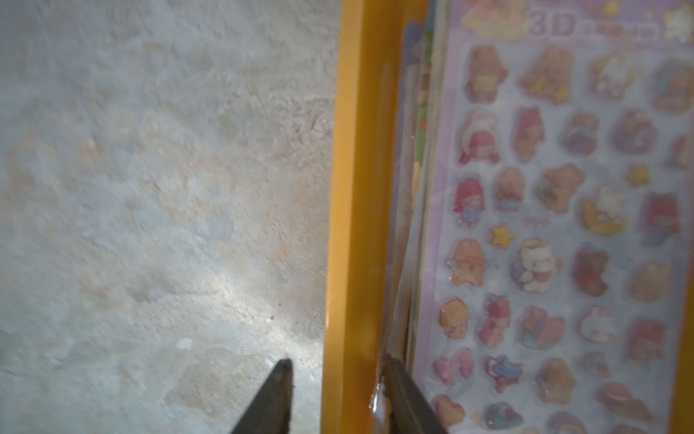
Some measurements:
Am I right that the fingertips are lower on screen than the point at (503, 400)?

no

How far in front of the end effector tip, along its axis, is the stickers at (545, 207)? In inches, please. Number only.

1.2

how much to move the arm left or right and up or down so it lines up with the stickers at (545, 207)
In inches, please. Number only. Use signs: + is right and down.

[3.3, -2.0]

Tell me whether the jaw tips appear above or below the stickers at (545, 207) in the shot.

below

